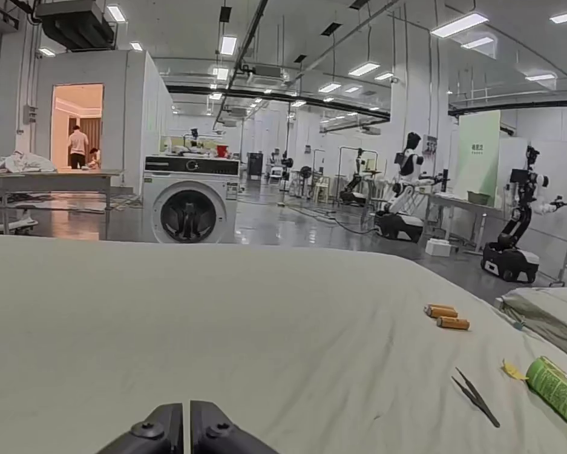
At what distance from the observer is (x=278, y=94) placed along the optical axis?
313.56 inches

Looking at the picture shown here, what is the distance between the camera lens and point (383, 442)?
1.045 feet

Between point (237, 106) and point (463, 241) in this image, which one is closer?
point (463, 241)

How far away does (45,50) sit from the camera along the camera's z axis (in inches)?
216.66

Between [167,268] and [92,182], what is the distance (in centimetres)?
148.3

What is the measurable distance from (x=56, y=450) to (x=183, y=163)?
192.5 centimetres

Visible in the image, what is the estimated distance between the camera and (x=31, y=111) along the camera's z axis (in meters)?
5.427

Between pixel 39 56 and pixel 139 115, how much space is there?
8.642 feet

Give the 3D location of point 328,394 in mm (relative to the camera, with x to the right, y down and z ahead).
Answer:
(64, 204, 395)

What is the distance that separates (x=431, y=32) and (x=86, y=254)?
20.932 feet

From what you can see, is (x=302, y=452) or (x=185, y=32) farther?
(x=185, y=32)

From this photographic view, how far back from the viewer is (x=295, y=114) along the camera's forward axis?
26.372 feet

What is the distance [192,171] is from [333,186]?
6.318m

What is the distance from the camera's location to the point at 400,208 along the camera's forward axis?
16.662 feet

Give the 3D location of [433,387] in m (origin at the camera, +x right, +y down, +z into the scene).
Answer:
(0.225, 0.215, 0.434)

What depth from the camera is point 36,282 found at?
1.835 feet

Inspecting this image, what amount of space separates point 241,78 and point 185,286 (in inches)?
325.61

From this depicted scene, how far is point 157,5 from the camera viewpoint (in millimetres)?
7401

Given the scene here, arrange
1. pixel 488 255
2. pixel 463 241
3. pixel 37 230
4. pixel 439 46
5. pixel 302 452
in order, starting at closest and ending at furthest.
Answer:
pixel 302 452 < pixel 37 230 < pixel 488 255 < pixel 463 241 < pixel 439 46

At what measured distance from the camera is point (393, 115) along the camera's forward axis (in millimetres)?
7188

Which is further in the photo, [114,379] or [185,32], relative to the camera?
[185,32]

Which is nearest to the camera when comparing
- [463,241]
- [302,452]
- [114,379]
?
[302,452]

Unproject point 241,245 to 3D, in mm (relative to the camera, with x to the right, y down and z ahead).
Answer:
(-132, 58, 1075)
